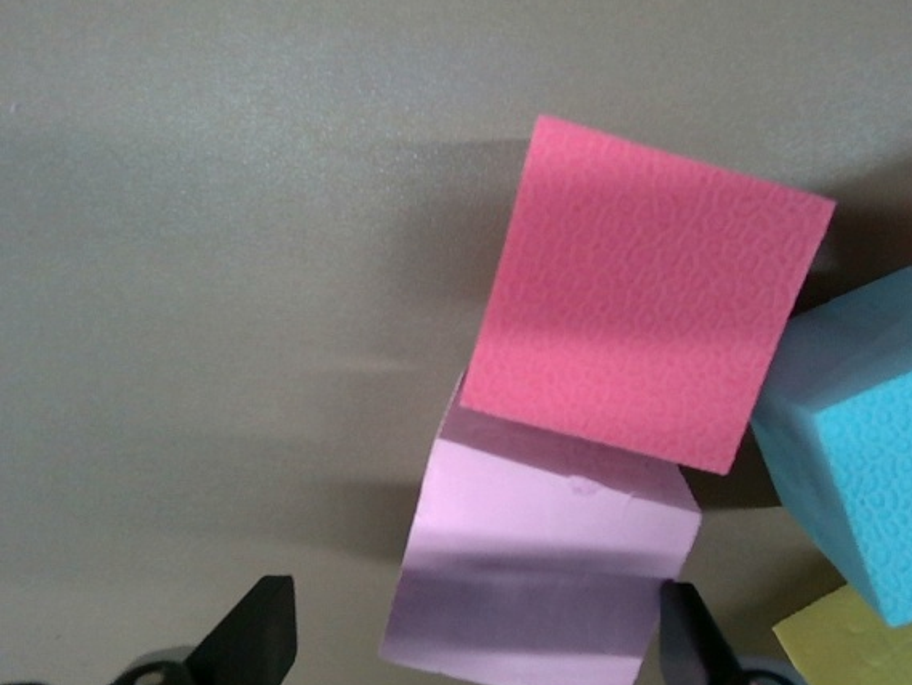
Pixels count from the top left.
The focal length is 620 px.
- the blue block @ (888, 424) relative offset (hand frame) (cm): 8.8 to the right, 5.6 up, 3.0 back
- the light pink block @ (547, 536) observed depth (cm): 14.1
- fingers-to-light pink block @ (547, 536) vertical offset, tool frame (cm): 2.9 up
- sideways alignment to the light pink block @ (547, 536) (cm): 1.7 to the right
